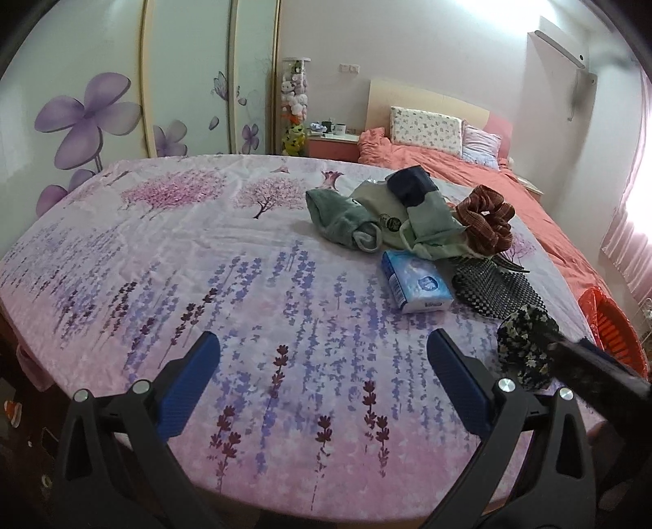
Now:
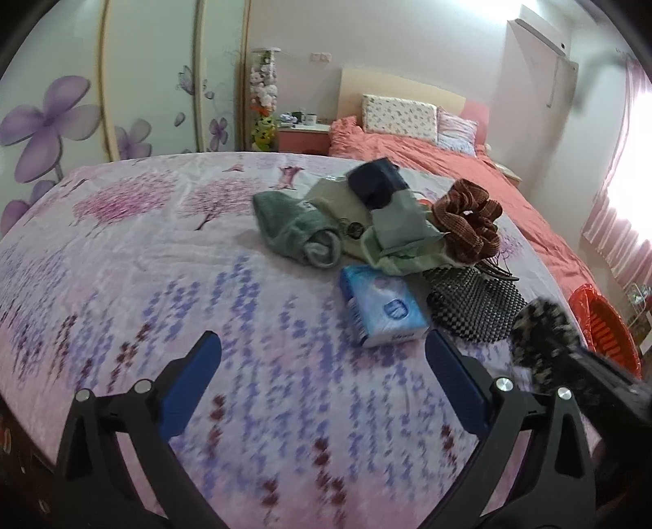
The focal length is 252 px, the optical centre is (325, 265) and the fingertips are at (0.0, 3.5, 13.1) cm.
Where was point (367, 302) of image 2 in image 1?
[405, 277]
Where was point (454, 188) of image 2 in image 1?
[475, 192]
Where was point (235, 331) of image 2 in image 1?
[296, 296]
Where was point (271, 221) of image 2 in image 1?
[324, 213]
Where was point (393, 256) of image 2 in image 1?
[425, 243]
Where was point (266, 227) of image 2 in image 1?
[319, 217]
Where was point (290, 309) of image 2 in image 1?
[342, 282]
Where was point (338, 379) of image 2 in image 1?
[382, 336]
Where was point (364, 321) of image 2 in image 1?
[403, 291]
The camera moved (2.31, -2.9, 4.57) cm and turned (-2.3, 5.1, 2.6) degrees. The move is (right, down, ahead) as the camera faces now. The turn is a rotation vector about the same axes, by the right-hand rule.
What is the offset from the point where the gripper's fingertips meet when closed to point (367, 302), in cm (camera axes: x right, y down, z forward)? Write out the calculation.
In image 1: (405, 277)
Lens distortion: small
Without the rotation = (405, 277) rotated by (2.3, -5.1, -2.6) degrees = (381, 264)
Parallax in y = 264 − 302 = -38 px
Pixels from centre = 264 − 265 = -1 px
Depth = (focal length × move down − pixels from centre × move ahead) ÷ parallax = (252 × (-2.9) − (-1) × 4.57) ÷ (-38) = (-730.8 − (-4.57)) ÷ (-38) = -726.23 ÷ (-38) = 19.1 cm
Right of the camera = (x − centre x) × depth ÷ focal length = (367 − 325) × 19.1 ÷ 252 = 3.2 cm
Down from the camera = (y − centre y) × depth ÷ focal length = (302 − 265) × 19.1 ÷ 252 = 2.8 cm
From the fingertips = (right, down, depth) − fingertips = (3.2, 2.8, 19.1) − (0.0, 3.5, 13.1) = (3.2, -0.7, 6.0) cm
Between the fingers? no
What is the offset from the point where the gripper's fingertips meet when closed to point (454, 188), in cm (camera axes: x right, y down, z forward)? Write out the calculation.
In image 1: (475, 192)
Lens distortion: too large to triangulate
Depth ≈ 22.4 cm
Right of the camera ≈ 13.3 cm
Down from the camera ≈ -7.9 cm
From the fingertips = (right, down, depth) − fingertips = (13.3, -7.9, 22.4) − (0.0, 3.5, 13.1) = (13.3, -11.4, 9.3) cm
Between the fingers? no
